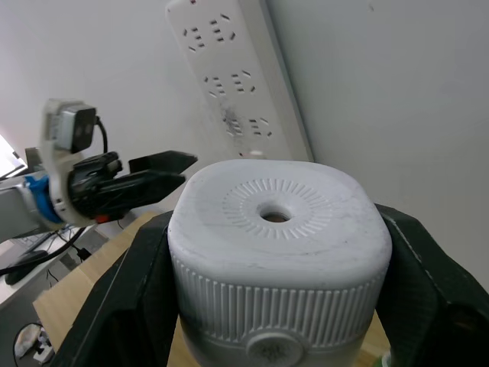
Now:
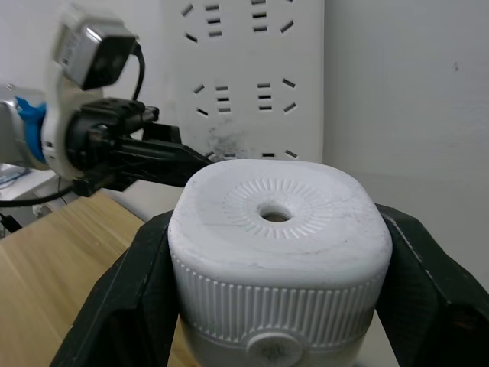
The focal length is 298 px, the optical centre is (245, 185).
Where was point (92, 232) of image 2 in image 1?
hidden
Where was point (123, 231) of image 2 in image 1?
hidden
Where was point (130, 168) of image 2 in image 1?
moved
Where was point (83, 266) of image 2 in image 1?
hidden
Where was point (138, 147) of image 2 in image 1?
moved
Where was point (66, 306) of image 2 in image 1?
hidden
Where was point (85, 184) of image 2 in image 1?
moved
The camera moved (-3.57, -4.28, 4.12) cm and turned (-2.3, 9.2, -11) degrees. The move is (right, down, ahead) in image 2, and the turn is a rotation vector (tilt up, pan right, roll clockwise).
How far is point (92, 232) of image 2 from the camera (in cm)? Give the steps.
Same point in image 1: hidden, so can't triangulate
Depth by eye ≈ 54.2 cm
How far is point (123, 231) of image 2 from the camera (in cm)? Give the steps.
Same point in image 1: hidden, so can't triangulate
Depth by eye ≈ 53.1 cm
